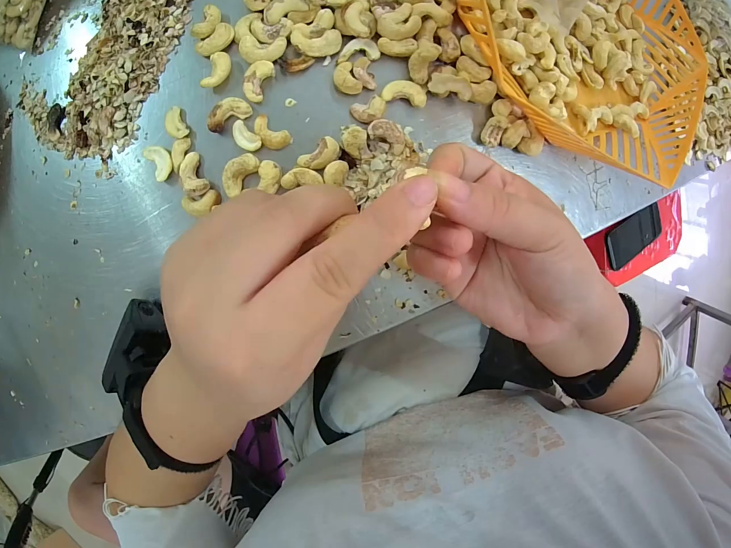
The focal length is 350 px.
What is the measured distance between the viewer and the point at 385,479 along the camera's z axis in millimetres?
166

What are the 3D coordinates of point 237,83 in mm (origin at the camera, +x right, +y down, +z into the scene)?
(-82, -118, 185)

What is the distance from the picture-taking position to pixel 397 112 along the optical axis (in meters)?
0.20

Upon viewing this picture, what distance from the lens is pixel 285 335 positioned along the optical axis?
0.10m

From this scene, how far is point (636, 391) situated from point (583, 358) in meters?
0.08

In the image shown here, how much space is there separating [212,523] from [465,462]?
185 millimetres

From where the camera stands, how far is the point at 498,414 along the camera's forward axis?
0.660 ft

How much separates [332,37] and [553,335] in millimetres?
206

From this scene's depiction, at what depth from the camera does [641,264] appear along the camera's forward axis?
0.53 metres

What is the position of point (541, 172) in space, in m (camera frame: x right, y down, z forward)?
(0.127, -0.074, 0.224)

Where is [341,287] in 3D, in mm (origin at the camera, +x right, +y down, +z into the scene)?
(-7, 4, 100)

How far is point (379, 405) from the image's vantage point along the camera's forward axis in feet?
0.87

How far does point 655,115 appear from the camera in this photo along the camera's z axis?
207 mm

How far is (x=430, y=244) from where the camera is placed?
13.1cm

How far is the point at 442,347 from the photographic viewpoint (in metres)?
0.29
